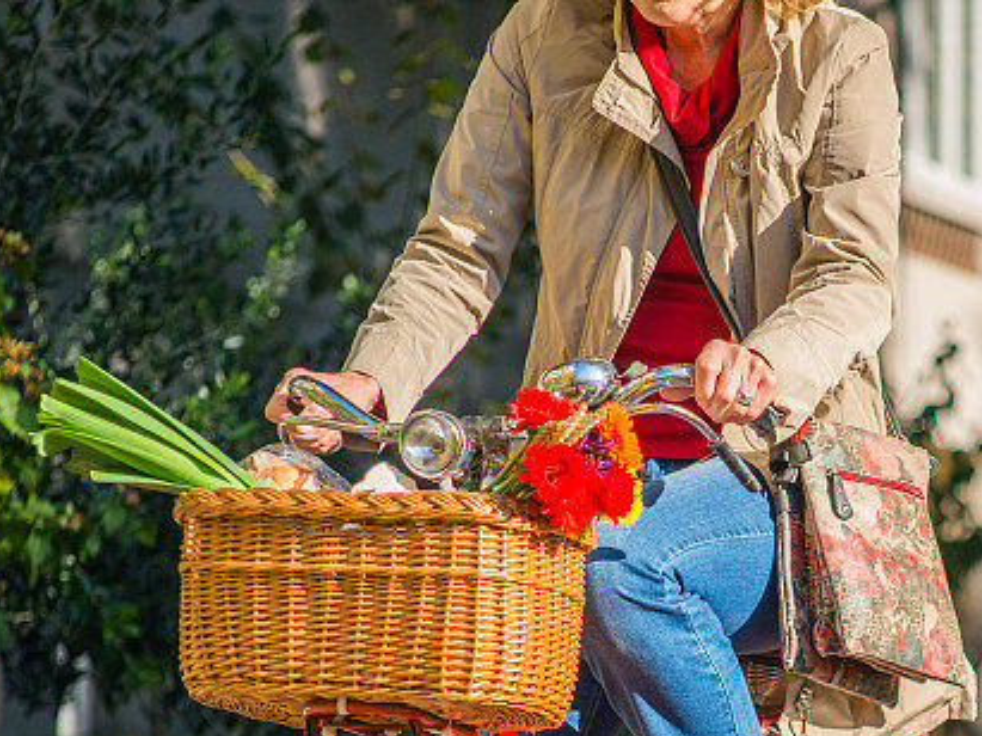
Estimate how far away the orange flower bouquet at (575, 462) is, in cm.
670.3
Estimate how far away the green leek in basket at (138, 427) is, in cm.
653.1
